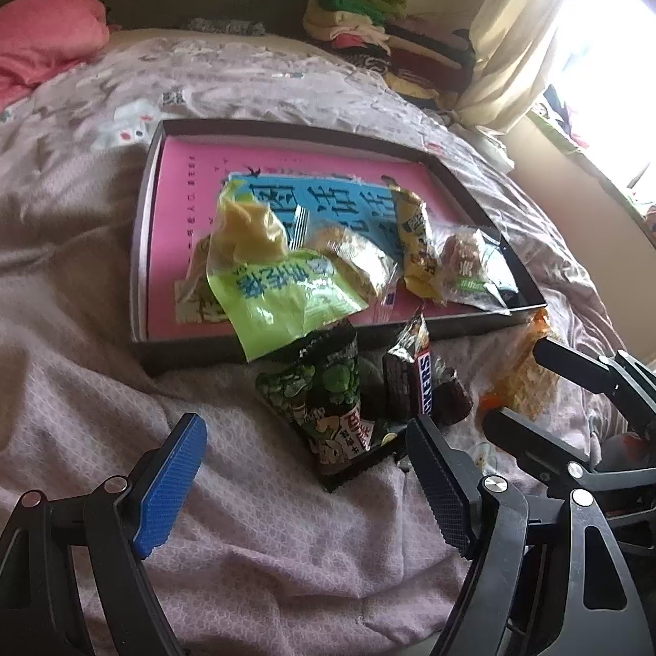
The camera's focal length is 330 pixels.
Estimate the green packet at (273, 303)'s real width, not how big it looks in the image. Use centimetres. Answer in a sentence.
In reality, the green packet at (273, 303) is 3.5 cm wide.

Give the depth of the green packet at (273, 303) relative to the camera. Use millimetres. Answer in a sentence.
In this image, the depth of the green packet at (273, 303) is roughly 132 mm.

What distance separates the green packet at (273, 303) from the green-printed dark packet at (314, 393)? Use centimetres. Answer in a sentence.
The distance from the green packet at (273, 303) to the green-printed dark packet at (314, 393) is 4.2 cm.

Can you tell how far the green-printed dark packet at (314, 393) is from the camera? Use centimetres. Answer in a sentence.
The green-printed dark packet at (314, 393) appears at a camera distance of 13.7 cm.

